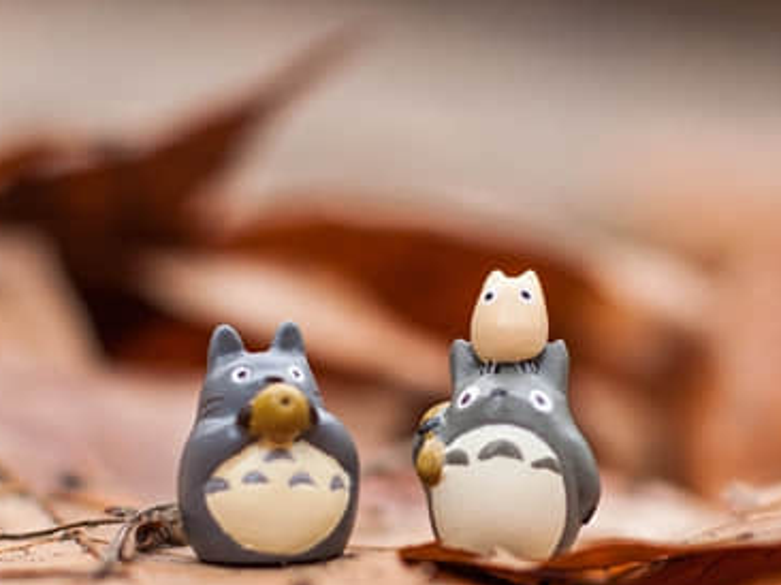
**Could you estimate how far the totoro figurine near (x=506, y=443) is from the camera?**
10.0 in

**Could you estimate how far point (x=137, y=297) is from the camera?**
14.8 in

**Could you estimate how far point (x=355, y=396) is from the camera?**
14.3 in

